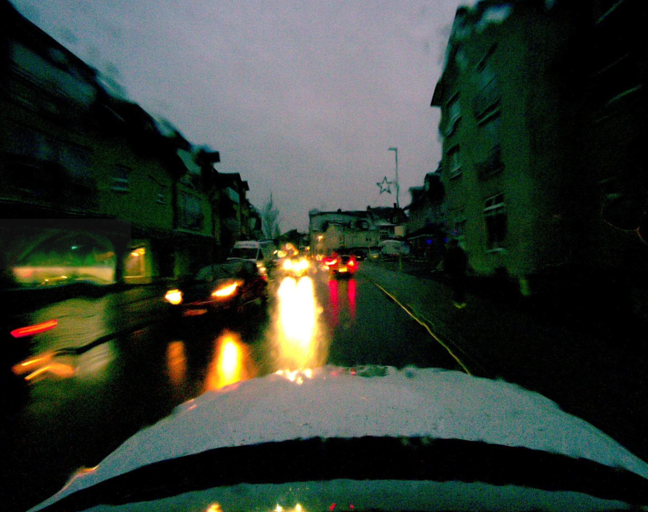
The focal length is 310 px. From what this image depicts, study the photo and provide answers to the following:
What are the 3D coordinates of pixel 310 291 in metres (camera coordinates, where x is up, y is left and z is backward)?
(-1.43, 0.45, -12.59)

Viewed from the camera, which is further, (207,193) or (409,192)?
(409,192)

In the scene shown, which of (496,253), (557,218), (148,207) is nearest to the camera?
(557,218)

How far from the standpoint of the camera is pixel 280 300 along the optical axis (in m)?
10.4

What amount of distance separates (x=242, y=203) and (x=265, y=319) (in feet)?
103

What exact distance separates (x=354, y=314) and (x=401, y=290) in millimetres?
4516

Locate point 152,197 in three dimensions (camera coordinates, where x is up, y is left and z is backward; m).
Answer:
(3.07, 8.86, -17.28)

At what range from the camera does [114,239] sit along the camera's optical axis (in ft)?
47.7

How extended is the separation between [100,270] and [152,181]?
5.61 metres

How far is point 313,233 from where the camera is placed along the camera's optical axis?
73366 mm

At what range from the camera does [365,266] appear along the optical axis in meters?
19.2

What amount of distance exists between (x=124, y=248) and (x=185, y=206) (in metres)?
6.30

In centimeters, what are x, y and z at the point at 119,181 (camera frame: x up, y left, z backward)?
(337, 919, -1520)

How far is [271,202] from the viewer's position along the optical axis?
3281cm

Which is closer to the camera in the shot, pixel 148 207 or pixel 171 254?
pixel 148 207

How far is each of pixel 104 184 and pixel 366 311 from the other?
12.7m

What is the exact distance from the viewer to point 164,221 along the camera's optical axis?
18496 millimetres

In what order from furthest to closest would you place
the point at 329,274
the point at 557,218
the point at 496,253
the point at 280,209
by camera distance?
the point at 280,209 > the point at 329,274 > the point at 496,253 > the point at 557,218

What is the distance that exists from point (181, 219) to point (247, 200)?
19.9 m

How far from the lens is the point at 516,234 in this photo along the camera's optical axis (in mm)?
10753

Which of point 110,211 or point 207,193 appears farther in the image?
point 207,193

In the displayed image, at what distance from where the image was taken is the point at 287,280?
2396 cm

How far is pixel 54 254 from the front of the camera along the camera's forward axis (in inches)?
464
